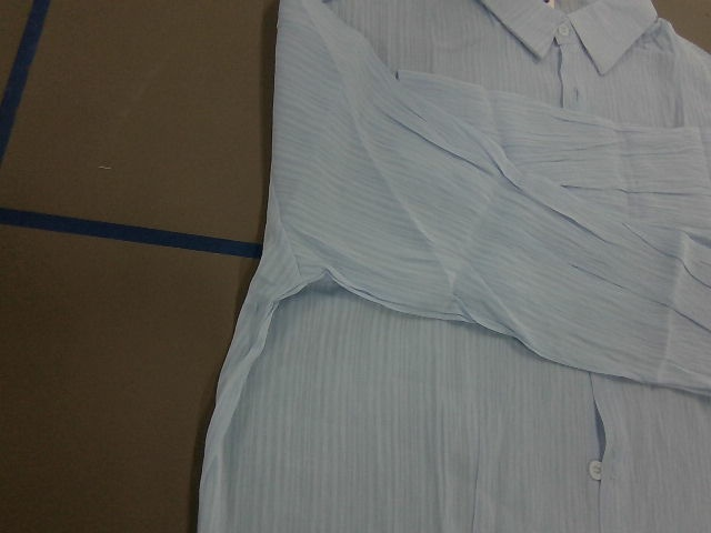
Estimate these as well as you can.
Would you say the spot at (151, 207) lies more than 0.7 meters from where the camera is? Return a boolean.
False
Work out how far the spot at (260, 215) is from the camera's viewpoint. Answer in m. Number only.
0.340
What's the depth to the spot at (96, 118), in m? Number only.
0.330
